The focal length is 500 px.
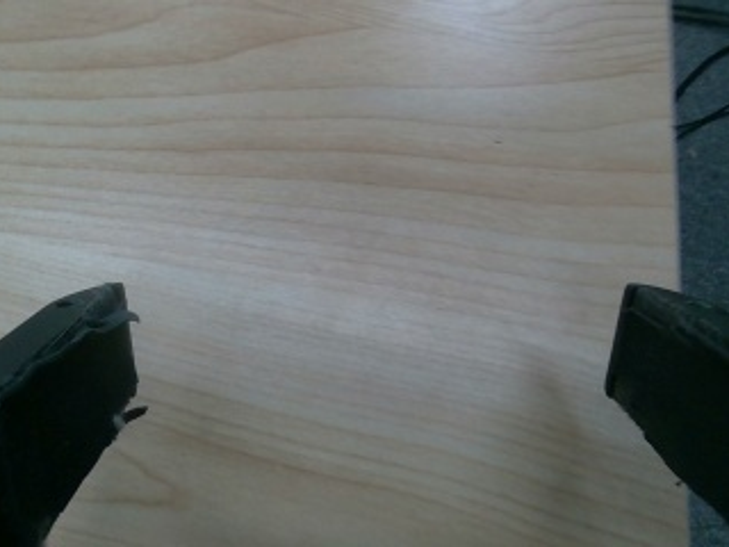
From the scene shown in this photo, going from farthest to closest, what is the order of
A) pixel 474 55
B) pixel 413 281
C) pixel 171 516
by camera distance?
pixel 474 55 > pixel 413 281 > pixel 171 516

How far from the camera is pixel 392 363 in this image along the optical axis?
0.363 feet

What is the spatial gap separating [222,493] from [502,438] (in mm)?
59

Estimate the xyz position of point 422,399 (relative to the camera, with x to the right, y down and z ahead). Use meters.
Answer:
(0.012, 0.027, 0.108)

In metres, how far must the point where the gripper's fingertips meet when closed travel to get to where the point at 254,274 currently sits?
0.028

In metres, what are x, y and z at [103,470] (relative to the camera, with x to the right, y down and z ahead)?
(-0.055, 0.041, 0.100)

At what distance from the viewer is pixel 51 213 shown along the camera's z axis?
0.397ft

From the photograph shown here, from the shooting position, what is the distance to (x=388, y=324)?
0.114 meters

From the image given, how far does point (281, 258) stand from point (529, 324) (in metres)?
0.060

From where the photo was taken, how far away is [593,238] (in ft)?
0.407

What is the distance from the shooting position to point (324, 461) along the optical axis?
0.337 ft

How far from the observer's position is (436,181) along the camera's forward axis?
0.421 ft

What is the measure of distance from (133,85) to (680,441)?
150 mm

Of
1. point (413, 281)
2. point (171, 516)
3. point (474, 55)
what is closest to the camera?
point (171, 516)

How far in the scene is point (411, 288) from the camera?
117 millimetres

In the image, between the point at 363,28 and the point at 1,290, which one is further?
the point at 363,28

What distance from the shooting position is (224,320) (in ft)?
0.370

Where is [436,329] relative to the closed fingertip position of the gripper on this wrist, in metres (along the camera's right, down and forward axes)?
(0.015, 0.006, 0.001)

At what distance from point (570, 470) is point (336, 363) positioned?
0.053 meters

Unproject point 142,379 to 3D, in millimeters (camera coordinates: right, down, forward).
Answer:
(-50, 24, 107)

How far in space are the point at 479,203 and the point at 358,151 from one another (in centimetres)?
3.4

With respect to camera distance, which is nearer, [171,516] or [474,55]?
[171,516]

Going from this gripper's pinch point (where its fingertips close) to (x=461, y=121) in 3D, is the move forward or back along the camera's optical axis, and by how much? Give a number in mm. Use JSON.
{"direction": "forward", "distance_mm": 23}

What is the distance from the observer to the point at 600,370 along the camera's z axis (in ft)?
0.368

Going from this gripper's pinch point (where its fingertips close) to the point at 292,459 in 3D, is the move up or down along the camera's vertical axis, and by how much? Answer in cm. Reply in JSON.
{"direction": "down", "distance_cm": 3.2}

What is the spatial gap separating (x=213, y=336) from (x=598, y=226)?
0.096m
